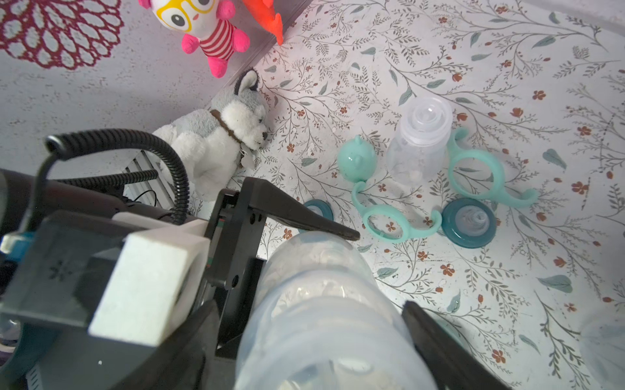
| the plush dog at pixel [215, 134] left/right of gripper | Left |
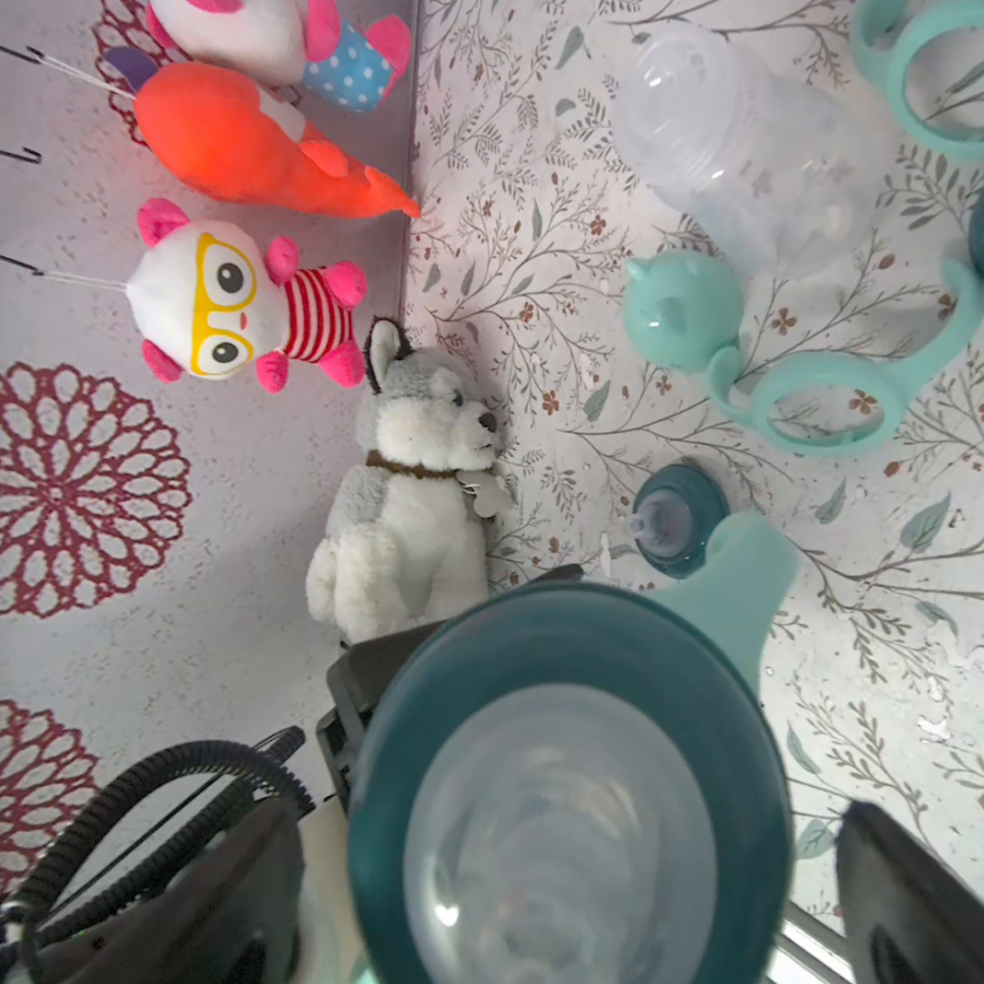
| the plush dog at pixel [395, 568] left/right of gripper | Left |
